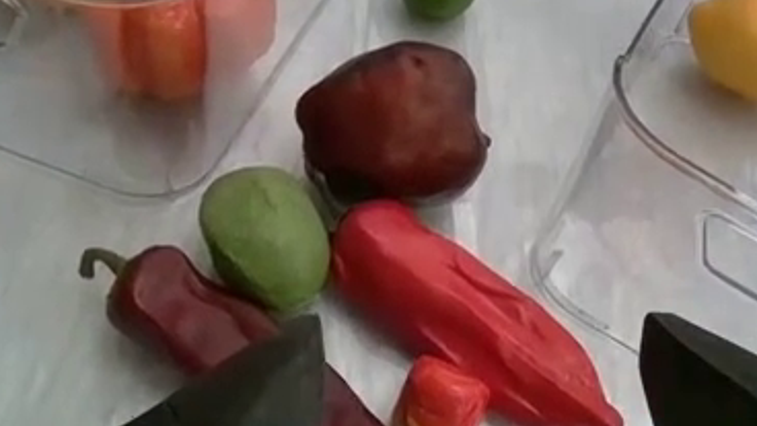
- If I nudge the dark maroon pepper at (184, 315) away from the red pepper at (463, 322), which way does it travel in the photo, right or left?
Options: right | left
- left
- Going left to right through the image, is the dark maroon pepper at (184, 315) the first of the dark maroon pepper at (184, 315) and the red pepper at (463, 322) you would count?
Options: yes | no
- yes
